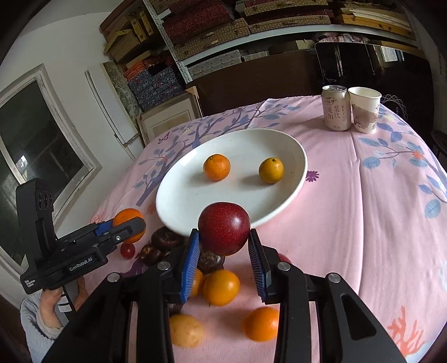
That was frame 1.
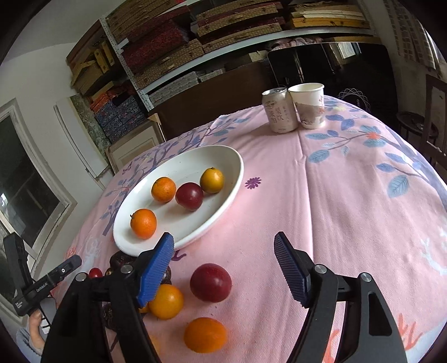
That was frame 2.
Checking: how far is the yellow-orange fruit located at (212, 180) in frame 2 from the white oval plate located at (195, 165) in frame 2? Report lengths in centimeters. Estimated: 12.7 centimeters.
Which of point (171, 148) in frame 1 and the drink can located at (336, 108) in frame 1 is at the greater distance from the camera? Probably point (171, 148) in frame 1.
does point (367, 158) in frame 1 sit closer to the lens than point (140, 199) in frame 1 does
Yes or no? Yes
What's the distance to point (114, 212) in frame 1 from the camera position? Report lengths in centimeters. Maybe 37.6 centimeters.
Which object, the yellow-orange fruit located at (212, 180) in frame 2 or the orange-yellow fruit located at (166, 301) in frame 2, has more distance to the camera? The yellow-orange fruit is deeper.
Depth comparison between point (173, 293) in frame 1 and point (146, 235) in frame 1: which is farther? Point (146, 235) in frame 1, by depth.
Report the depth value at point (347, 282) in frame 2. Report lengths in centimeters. Its depth is about 6.1 centimeters.
